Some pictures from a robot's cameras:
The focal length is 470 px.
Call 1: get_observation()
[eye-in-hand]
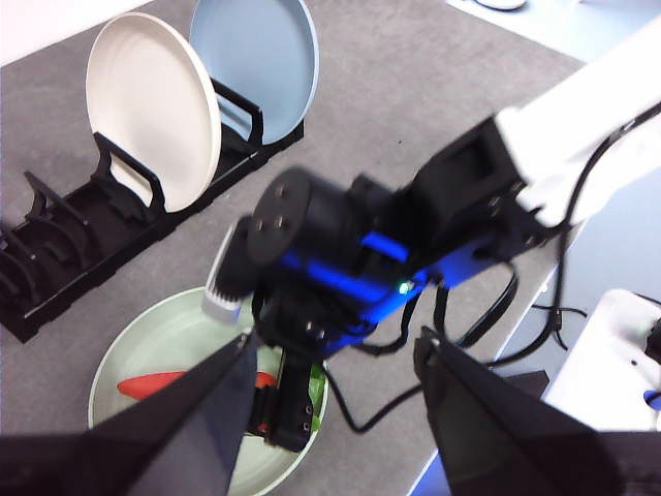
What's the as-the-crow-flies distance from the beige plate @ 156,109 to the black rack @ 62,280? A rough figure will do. 0.20 metres
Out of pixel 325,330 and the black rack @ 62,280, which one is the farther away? The black rack @ 62,280
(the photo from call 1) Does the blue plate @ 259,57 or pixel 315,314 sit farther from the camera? The blue plate @ 259,57
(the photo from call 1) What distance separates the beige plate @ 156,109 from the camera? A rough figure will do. 0.50 metres
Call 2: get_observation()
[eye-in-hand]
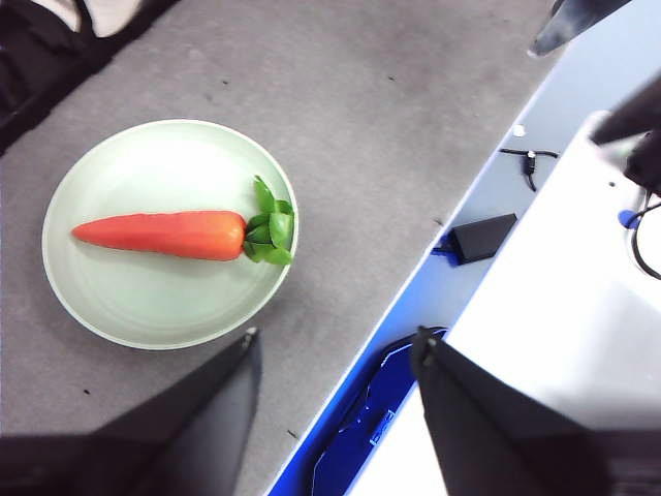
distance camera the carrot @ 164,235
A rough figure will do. 0.37 metres
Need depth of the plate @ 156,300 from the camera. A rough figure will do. 0.38 metres
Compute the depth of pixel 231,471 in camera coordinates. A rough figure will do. 0.10 metres
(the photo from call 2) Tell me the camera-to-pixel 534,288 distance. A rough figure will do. 0.41 metres
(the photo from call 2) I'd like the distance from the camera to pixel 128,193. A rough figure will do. 0.41 metres
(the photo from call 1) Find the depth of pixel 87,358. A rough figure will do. 0.45 metres
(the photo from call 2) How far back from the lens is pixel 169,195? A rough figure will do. 0.41 metres
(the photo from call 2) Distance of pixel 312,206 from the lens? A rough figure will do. 0.43 metres
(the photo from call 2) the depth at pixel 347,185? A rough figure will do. 0.44 metres
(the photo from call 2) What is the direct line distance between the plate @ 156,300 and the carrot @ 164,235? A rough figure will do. 0.05 metres
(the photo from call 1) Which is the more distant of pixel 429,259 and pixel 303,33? Pixel 303,33
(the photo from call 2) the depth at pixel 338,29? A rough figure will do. 0.50 metres
